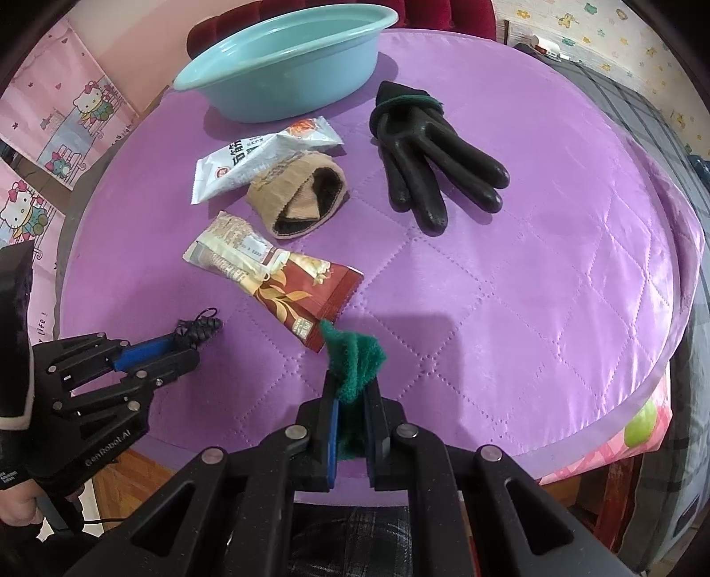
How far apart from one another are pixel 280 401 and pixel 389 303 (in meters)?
0.091

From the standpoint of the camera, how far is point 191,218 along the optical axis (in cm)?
22.1

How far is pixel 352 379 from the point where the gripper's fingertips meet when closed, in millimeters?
32

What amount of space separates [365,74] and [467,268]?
0.797ft

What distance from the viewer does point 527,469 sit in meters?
0.119

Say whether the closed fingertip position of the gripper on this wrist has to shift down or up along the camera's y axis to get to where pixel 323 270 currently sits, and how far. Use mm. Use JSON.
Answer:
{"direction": "up", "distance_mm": 59}

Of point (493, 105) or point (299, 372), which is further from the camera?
point (493, 105)

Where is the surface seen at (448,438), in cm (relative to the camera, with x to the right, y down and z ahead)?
(5.6, 7.4, 13.6)

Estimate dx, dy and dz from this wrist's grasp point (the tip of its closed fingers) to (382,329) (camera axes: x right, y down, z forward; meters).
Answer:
(0.018, -0.024, 0.032)

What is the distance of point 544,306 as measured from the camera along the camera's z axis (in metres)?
0.142

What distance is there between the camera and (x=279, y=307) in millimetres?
157

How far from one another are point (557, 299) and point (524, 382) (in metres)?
0.059

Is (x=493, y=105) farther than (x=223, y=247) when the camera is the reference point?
Yes

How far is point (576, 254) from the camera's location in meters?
0.143

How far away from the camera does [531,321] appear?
0.465ft

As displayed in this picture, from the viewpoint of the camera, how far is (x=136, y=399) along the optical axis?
0.109 metres

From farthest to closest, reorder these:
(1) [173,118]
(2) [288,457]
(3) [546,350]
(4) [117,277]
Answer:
(1) [173,118] → (4) [117,277] → (3) [546,350] → (2) [288,457]

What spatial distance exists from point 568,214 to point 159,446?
375 millimetres

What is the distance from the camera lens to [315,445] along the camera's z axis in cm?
7.4

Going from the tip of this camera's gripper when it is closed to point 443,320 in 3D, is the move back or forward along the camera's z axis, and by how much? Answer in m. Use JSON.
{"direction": "forward", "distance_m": 0.025}

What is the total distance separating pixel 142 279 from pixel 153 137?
30.2cm

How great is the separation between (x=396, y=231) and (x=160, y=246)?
0.734 feet

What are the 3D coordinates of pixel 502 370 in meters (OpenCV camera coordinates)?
(0.090, 0.037, 0.139)

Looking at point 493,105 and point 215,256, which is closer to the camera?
point 215,256

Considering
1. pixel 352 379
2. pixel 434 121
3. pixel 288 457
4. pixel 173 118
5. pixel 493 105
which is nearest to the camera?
pixel 288 457

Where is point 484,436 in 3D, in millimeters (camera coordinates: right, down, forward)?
(78, 74, 132)

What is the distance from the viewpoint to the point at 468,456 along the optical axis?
2.66 inches
